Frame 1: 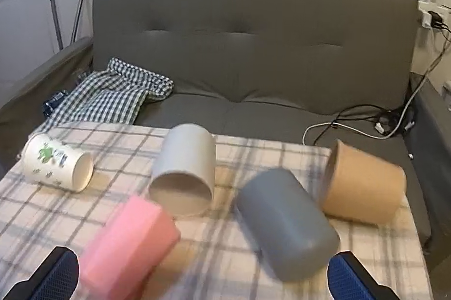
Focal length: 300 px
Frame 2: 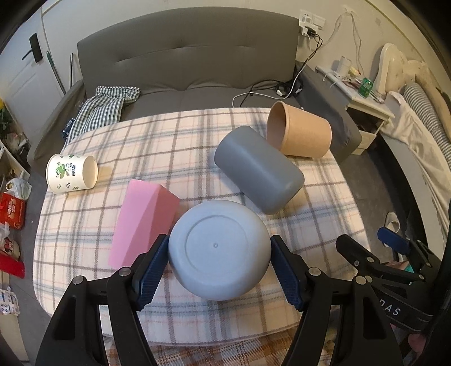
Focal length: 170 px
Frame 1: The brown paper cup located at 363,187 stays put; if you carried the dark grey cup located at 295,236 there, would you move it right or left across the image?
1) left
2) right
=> 2) right
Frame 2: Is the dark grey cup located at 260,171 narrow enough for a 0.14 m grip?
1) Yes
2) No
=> 1) Yes
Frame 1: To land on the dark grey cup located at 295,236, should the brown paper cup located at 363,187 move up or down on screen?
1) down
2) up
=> 1) down
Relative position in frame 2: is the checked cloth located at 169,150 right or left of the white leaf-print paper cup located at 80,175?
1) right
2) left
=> 1) right
